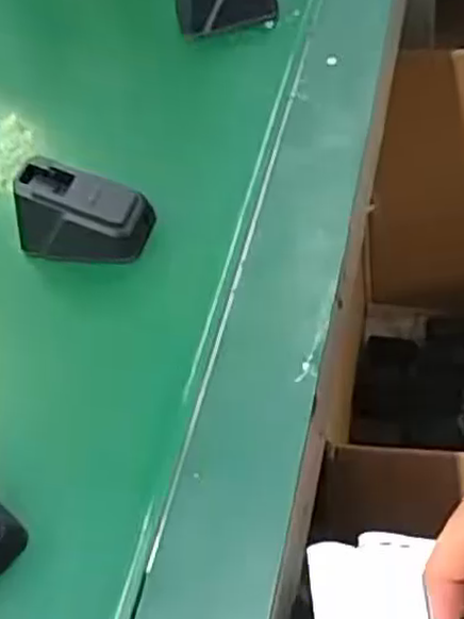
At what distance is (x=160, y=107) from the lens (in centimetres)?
115.7

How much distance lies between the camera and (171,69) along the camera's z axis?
1.10m

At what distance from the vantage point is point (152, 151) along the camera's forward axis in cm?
120.7

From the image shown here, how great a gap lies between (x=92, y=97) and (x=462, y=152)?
564 millimetres

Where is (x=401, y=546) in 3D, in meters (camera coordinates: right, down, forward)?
(0.071, 0.099, 0.304)

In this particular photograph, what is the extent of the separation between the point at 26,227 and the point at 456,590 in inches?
11.31

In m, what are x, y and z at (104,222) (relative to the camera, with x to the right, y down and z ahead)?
(-0.065, -0.044, 0.412)

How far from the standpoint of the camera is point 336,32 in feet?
3.10

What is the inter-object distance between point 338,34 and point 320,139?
1.836 ft

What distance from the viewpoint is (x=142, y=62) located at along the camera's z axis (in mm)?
1098

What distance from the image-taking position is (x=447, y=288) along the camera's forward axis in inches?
36.43

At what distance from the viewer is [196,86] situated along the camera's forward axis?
1.12 metres

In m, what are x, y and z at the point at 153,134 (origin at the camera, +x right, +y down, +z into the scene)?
(-0.113, -0.257, 1.187)

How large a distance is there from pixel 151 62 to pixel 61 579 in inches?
35.26

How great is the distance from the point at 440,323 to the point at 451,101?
345 mm

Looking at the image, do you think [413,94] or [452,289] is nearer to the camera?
[413,94]

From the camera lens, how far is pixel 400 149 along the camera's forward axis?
803mm

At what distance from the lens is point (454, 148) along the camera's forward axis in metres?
0.81

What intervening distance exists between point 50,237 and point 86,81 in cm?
76.1
